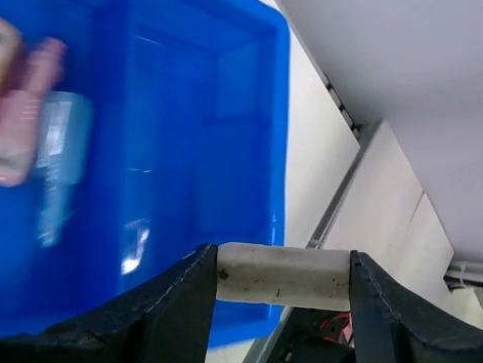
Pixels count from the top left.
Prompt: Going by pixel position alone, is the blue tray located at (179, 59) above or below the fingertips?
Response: Above

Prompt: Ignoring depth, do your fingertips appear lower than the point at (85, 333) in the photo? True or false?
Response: False

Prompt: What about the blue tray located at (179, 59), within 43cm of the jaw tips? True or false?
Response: True

